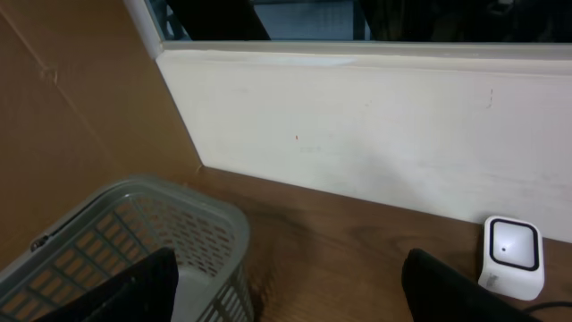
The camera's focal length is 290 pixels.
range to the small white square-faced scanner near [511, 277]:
19.5 in.
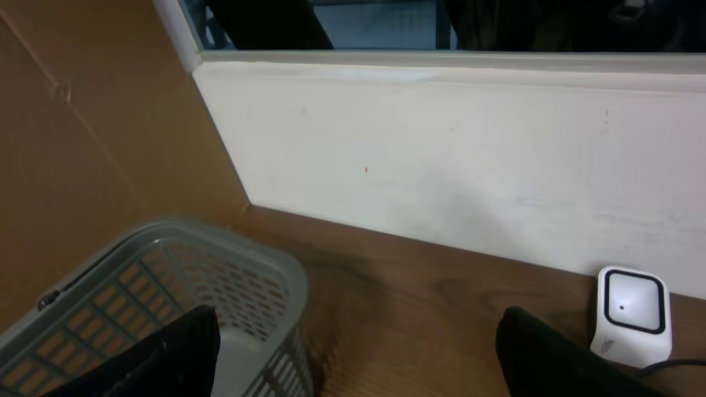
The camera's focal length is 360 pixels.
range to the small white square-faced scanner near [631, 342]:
19.5 in.
